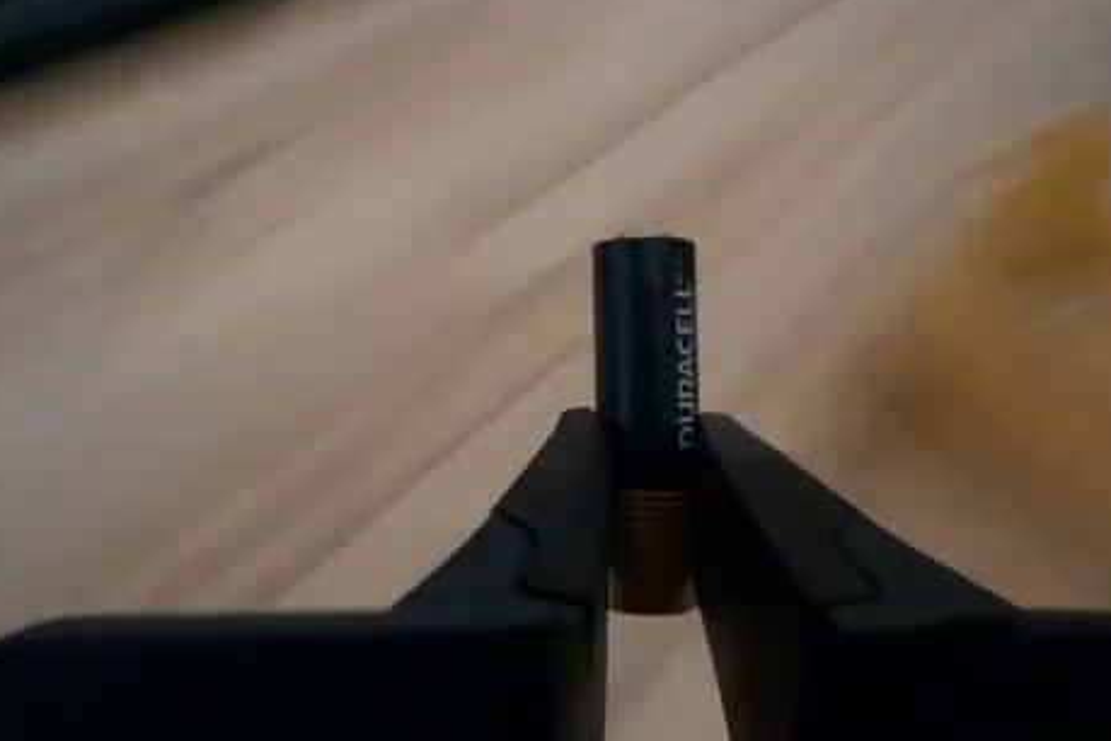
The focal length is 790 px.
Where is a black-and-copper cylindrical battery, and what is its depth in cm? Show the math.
Pixel: (645, 267)
Opposite edges: (644, 238), (651, 610)
Apparent size = √((651 - 644)² + (610 - 238)²) = 372 px
Actual size ≈ 4.6 cm
Distance from the camera = focal length · actual size / apparent size = 790 · 4.6 / 372 = 9.8 cm
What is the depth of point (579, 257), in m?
0.237
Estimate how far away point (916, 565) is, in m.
0.064
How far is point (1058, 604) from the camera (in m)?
0.201
